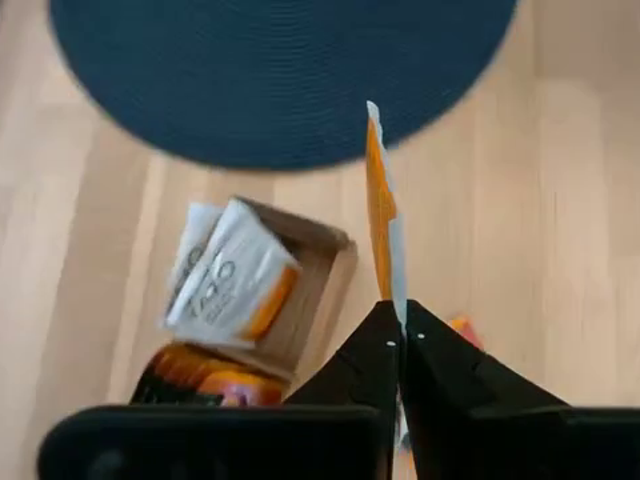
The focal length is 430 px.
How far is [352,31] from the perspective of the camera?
1.081 ft

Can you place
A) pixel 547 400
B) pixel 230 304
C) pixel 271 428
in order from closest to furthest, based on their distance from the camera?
pixel 271 428 < pixel 547 400 < pixel 230 304

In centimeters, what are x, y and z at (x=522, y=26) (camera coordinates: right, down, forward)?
(15.5, -16.4, 31.8)

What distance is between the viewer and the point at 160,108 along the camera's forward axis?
1.087 feet

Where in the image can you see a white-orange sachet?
[383,200]

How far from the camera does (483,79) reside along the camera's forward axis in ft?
1.021

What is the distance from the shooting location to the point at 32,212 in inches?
12.77

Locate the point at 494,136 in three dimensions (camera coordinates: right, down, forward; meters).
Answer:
(0.125, -0.074, 0.300)

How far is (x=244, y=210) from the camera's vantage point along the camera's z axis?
0.222 meters

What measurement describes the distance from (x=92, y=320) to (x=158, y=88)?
17.3 centimetres

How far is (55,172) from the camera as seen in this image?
0.330m

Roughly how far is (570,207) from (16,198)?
15.41 inches

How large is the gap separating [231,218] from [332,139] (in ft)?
0.403

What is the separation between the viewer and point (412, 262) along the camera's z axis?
0.941 feet

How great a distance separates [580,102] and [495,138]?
0.070 metres

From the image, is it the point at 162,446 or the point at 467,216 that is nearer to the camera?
the point at 162,446

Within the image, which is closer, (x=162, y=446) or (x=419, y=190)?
(x=162, y=446)

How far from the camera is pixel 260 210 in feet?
0.802
